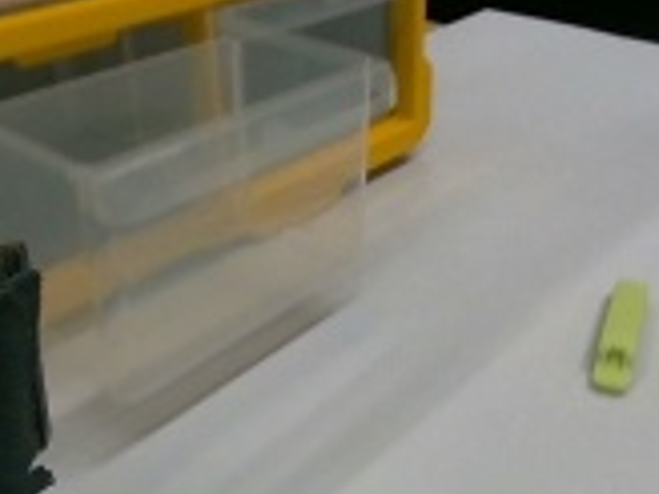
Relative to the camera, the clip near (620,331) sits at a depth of 31.1 cm.
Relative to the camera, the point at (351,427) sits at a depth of 28.8 cm.
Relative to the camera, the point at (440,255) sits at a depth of 38.0 cm.
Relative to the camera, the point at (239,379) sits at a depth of 31.1 cm.
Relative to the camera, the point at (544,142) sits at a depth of 48.2 cm.
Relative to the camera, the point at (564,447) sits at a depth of 27.6 cm.
